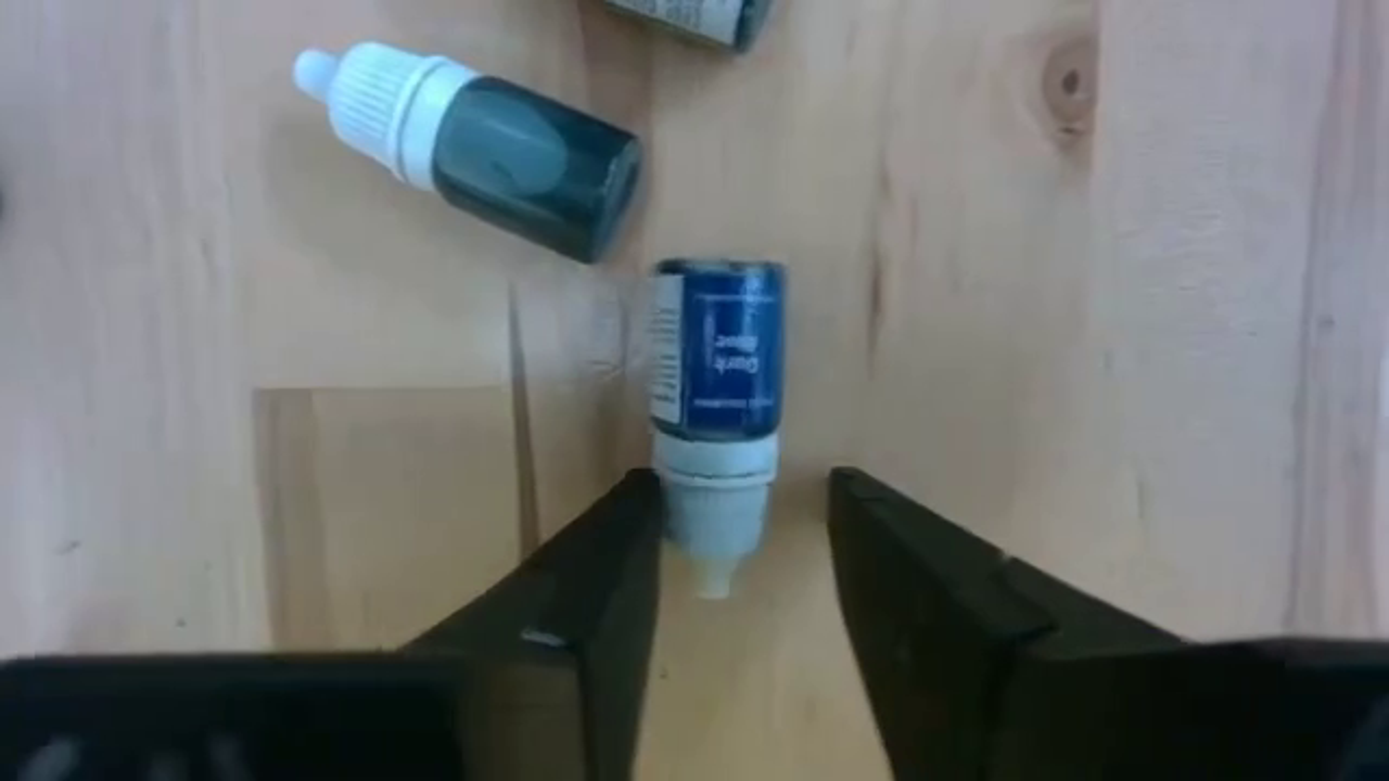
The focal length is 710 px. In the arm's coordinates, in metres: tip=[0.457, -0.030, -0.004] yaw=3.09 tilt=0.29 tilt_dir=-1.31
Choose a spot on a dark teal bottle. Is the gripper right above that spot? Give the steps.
Dark teal bottle: at (511, 159)
Going straight down, the gripper lands at: (758, 506)
Error right in the picture ≈ -0.032 m
Error up in the picture ≈ 0.048 m
Picture right, in the arm's axes = (cos(yaw), sin(yaw)) = (cos(3.09), sin(3.09)) = (-0.999, 0.052)
Picture up, in the arm's axes = (-sin(yaw), cos(yaw)) = (-0.052, -0.999)
Move = error right × picture right + error up × picture up = -0.032 × (-0.999, 0.052) + 0.048 × (-0.052, -0.999) = (0.029, -0.050) m
New position = tip + move = (0.457, -0.030) + (0.029, -0.050) = (0.486, -0.080) m
Distance to move = √(0.029² + (-0.050)²) = 0.058 m
Lined up (within 0.02 m)? 0.058 ≥ 0.02, so no
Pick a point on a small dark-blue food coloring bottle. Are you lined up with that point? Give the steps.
Small dark-blue food coloring bottle: at (717, 346)
Going straight down, the gripper lands at: (758, 506)
Error right in the picture ≈ -0.005 m
Error up in the picture ≈ 0.025 m
Picture right, in the arm's axes = (cos(yaw), sin(yaw)) = (cos(3.09), sin(3.09)) = (-0.999, 0.052)
Picture up, in the arm's axes = (-sin(yaw), cos(yaw)) = (-0.052, -0.999)
Move = error right × picture right + error up × picture up = -0.005 × (-0.999, 0.052) + 0.025 × (-0.052, -0.999) = (0.004, -0.025) m
New position = tip + move = (0.457, -0.030) + (0.004, -0.025) = (0.461, -0.055) m
Distance to move = √(0.004² + (-0.025)²) = 0.025 m
Lined up (within 0.02 m)? 0.025 ≥ 0.02, so no
